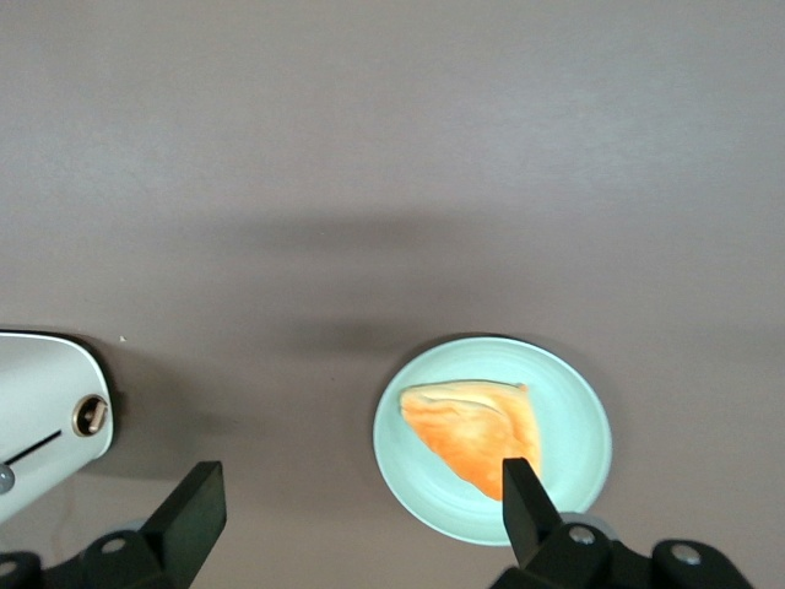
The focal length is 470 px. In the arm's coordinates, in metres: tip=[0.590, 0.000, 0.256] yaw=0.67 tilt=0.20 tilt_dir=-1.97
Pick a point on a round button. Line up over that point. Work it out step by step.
Round button: at (87, 415)
Where the gripper would land: (441, 289)
Offset right in the picture ≈ -0.328 m
Offset up in the picture ≈ -0.115 m
Picture right, in the arm's axes = (cos(yaw), sin(yaw)) = (cos(0.67), sin(0.67)) = (0.784, 0.621)
Picture up, in the arm's axes = (-sin(yaw), cos(yaw)) = (-0.621, 0.784)
Move = offset right × picture right + offset up × picture up = -0.328 × (0.784, 0.621) + (-0.115) × (-0.621, 0.784) = (-0.186, -0.294) m
New position = tip + move = (0.590, 0.000) + (-0.186, -0.294) = (0.404, -0.294) m
Length of the move = √((-0.186)² + (-0.294)²) = 0.348 m
Lined up before moving (within 0.02 m)? 0.348 ≥ 0.02, so no
